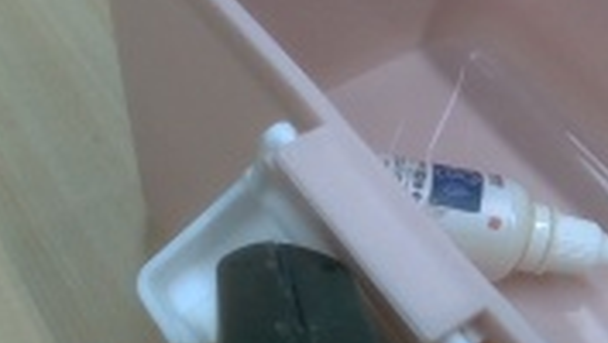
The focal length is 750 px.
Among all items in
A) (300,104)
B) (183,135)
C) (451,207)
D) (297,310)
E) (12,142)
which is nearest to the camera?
(297,310)

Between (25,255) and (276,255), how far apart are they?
0.161 m

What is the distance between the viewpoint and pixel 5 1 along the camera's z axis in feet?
0.943

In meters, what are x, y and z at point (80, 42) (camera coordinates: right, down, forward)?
(-0.084, -0.048, 0.279)

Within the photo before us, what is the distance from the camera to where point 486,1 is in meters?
0.274

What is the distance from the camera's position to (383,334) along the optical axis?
8.2cm

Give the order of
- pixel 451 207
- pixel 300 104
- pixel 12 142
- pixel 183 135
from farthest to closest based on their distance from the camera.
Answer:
pixel 12 142 → pixel 451 207 → pixel 183 135 → pixel 300 104

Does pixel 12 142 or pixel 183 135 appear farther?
pixel 12 142

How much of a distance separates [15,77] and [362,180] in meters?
0.206

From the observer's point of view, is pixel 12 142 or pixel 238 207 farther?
pixel 12 142

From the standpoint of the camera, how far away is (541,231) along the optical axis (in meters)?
0.230

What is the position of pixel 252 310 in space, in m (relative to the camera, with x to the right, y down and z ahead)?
(-0.006, 0.015, 0.080)

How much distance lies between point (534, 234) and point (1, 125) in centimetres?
17.8

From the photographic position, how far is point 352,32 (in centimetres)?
25.9

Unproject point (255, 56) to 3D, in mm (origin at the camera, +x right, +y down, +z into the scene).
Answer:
(-7, -15, 104)

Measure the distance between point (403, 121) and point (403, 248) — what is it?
182mm

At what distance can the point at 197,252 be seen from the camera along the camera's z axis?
3.79 inches

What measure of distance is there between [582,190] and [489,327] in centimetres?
18.6

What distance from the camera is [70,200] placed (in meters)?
0.239

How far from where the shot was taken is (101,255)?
0.229 metres

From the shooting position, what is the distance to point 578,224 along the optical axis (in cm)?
23.4

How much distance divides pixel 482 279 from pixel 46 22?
0.238 m

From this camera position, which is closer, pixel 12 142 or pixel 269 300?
pixel 269 300
